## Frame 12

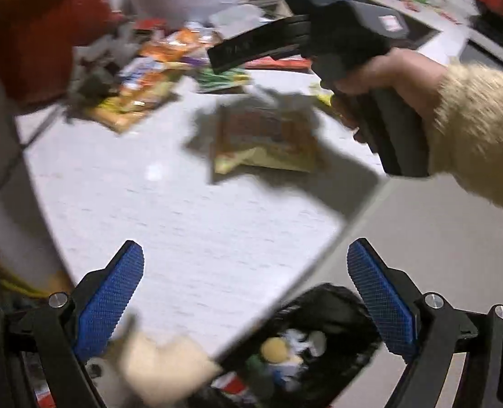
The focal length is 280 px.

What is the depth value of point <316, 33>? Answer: Approx. 5.7 inches.
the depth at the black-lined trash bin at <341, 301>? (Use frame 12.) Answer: Approx. 23.5 inches.
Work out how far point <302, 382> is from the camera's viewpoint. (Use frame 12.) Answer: Approx. 28.6 inches.
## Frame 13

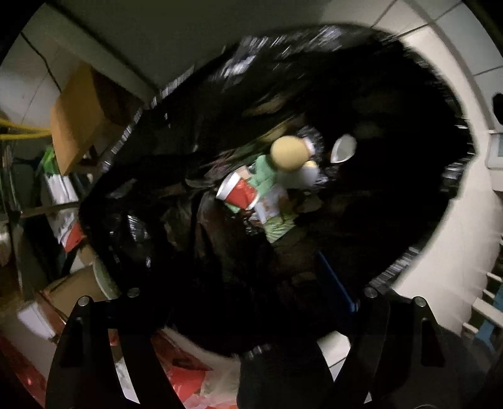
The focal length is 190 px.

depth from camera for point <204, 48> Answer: Approx. 4.1 inches.
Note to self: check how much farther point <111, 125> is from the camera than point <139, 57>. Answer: Approx. 10.0 inches.
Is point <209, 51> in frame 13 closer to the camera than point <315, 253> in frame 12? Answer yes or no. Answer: Yes.
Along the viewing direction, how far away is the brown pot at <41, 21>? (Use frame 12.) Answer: Approx. 8.1 inches.
